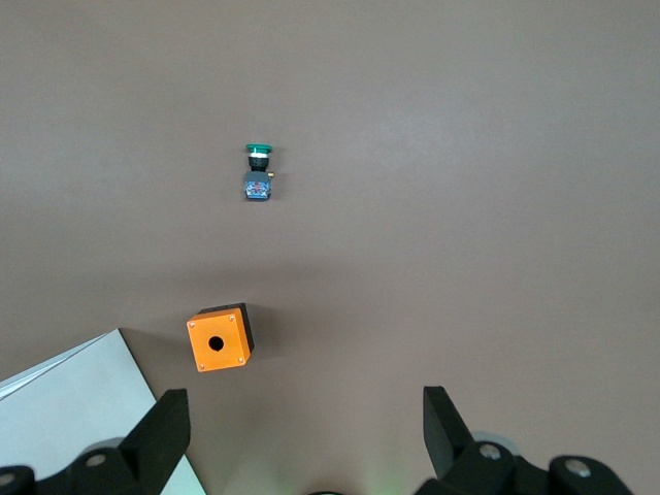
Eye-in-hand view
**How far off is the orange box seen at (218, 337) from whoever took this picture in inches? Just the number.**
23

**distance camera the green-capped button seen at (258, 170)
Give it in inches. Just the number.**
23

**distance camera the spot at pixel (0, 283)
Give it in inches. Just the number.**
25

